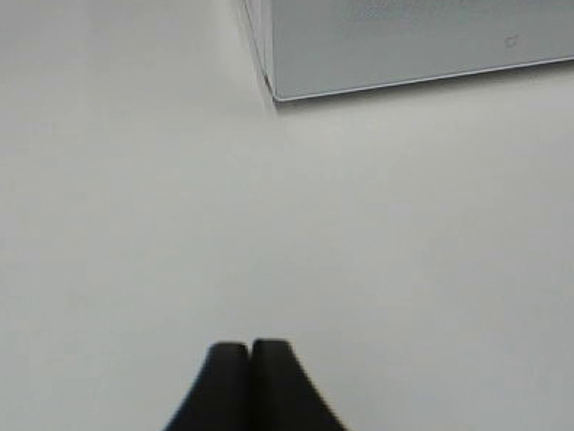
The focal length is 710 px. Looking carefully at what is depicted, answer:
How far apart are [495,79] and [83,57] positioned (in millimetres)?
325

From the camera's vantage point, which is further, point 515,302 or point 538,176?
point 538,176

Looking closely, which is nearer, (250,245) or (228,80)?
(250,245)

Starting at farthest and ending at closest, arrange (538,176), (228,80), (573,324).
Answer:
1. (228,80)
2. (538,176)
3. (573,324)

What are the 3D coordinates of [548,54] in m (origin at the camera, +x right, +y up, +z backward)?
(0.186, 0.115, -0.524)

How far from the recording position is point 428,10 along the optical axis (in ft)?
1.54

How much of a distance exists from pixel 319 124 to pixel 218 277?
150 millimetres

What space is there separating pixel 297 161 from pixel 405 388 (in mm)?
177

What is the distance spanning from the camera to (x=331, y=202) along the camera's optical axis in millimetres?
463

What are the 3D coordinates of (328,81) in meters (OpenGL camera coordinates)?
(0.029, 0.093, -0.499)

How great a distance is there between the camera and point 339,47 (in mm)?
477

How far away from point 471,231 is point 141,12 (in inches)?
13.93

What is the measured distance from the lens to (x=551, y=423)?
1.191 feet

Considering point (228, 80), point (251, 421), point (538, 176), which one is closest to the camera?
point (251, 421)

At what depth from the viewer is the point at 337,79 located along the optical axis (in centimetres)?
49.9

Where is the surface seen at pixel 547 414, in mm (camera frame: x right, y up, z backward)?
(128, -98, -367)

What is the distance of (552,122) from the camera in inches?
19.94

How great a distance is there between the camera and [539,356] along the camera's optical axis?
1.271 ft

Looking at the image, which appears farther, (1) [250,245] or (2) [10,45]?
(2) [10,45]

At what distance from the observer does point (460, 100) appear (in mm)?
525

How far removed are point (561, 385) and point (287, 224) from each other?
0.583ft

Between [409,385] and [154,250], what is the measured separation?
0.565 ft

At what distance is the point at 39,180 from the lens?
0.48 meters
